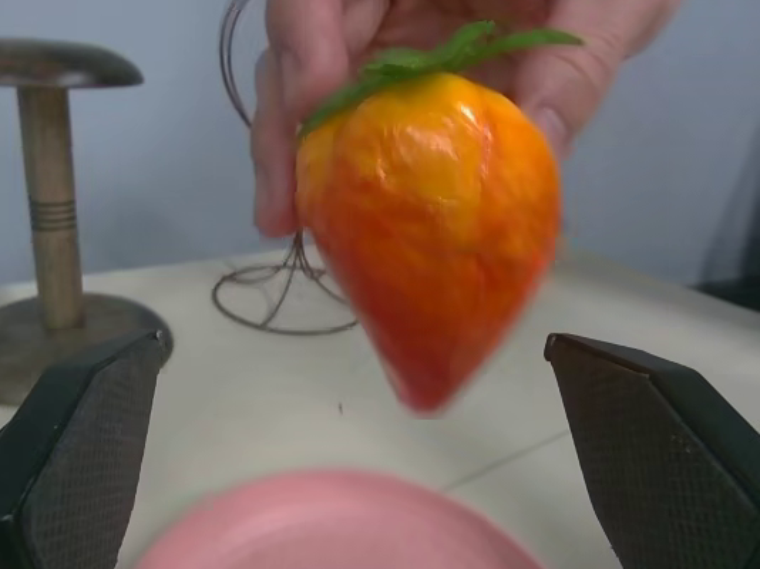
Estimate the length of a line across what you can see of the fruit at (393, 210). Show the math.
Real span ≈ 4.9 cm
Endpoints: (297, 201), (559, 228)
Span in pixels = √((559 - 297)² + (228 - 201)²) = 263 px
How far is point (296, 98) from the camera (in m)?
0.12
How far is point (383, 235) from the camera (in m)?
0.10
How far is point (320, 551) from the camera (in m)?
0.28
